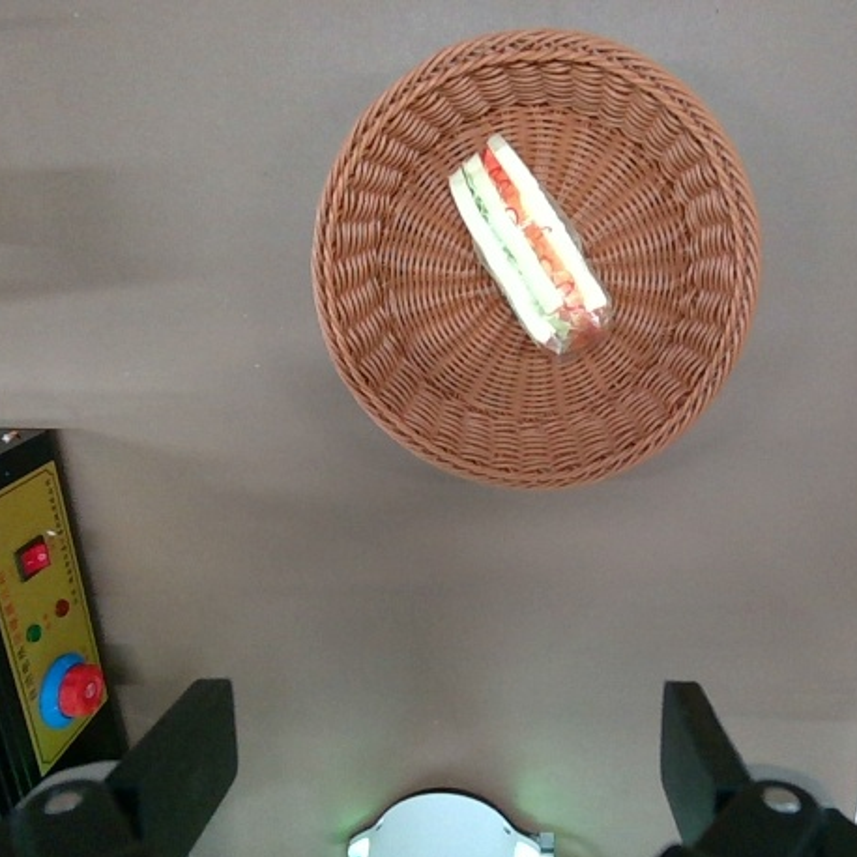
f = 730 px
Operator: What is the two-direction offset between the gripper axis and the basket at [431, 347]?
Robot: 4.2 cm to the left and 7.1 cm up
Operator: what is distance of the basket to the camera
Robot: roughly 53.4 cm
